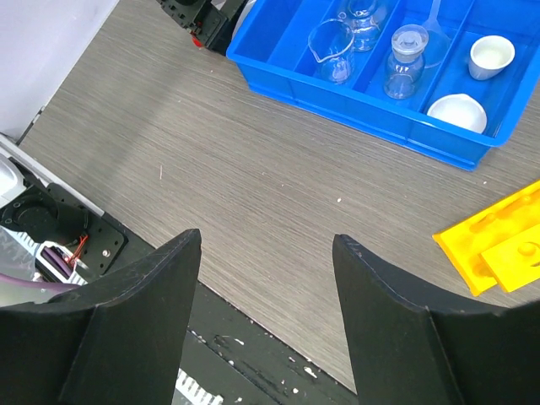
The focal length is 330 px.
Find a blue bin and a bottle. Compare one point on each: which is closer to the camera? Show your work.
Blue bin: at (268, 50), depth ≈ 50.6 cm
Bottle: at (406, 63), depth ≈ 38.0 cm
Compare the depths: 38.0 < 50.6
Answer: bottle
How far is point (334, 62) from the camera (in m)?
0.42
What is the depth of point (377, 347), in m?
0.09
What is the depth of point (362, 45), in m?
0.45
